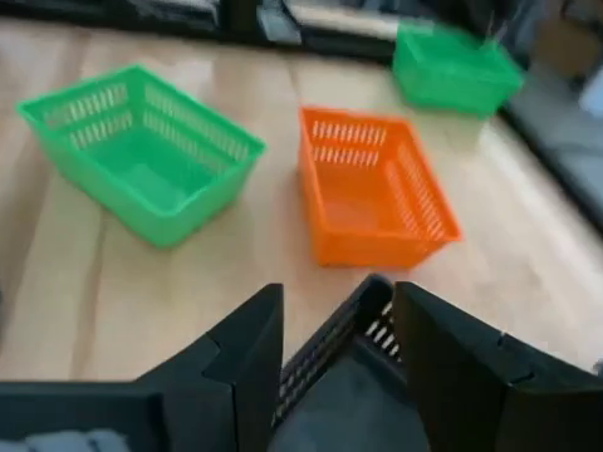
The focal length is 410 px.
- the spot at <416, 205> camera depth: 35.6 cm
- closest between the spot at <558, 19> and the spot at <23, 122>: the spot at <23, 122>
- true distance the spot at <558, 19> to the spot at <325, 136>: 361.7 cm
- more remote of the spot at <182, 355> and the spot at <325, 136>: the spot at <325, 136>
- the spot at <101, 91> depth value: 33.3 cm
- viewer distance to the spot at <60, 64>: 41.9 cm
